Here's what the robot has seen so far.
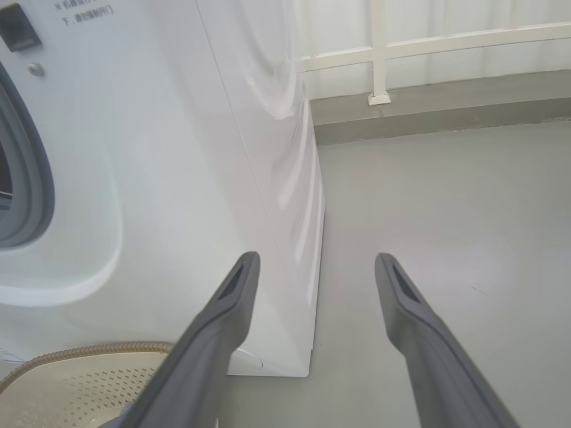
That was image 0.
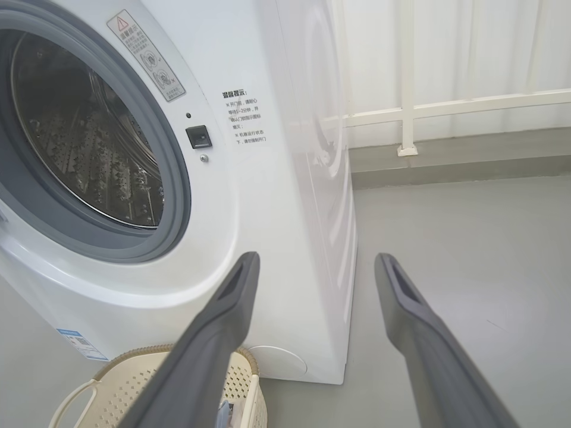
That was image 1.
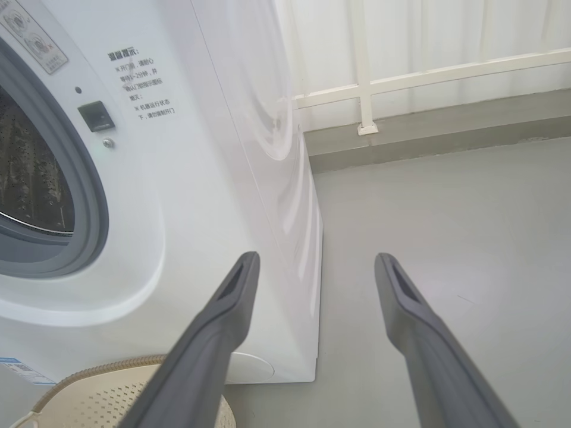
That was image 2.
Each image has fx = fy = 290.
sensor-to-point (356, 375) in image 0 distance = 41 cm
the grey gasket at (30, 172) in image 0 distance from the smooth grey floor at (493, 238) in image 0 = 67 cm
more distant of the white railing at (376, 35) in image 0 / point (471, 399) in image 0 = the white railing at (376, 35) in image 0
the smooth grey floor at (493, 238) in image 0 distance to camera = 53 cm
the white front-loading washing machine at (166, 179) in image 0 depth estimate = 20 cm
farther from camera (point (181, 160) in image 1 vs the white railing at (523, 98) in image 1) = the white railing at (523, 98) in image 1
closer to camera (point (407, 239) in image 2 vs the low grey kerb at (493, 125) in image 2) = point (407, 239) in image 2
